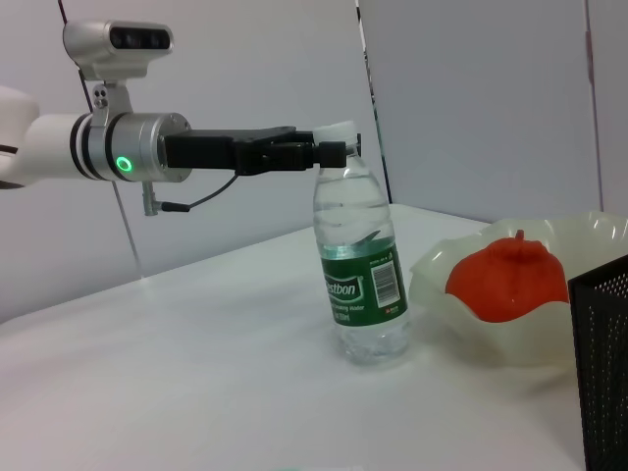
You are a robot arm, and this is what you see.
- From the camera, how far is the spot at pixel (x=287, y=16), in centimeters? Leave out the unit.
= 84.1
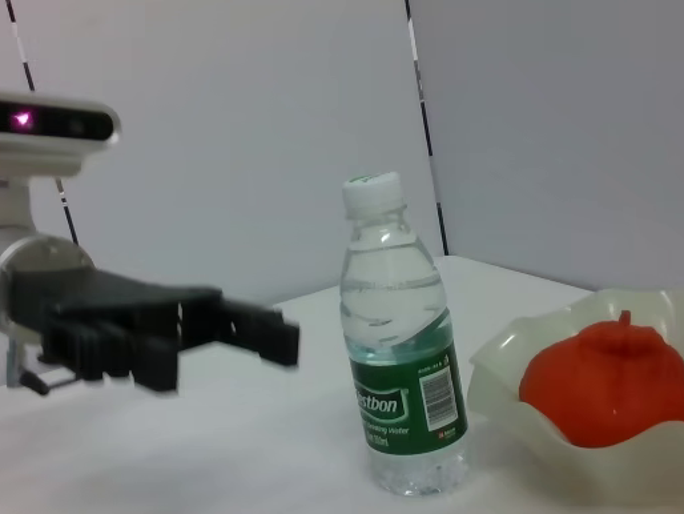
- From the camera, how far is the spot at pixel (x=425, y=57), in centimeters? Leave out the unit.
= 89.1
